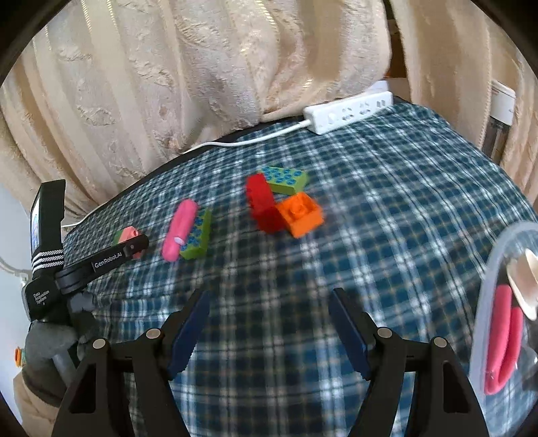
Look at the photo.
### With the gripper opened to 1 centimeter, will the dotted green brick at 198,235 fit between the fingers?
no

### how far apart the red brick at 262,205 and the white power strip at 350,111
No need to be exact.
25 centimeters

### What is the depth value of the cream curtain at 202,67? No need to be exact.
23 centimeters

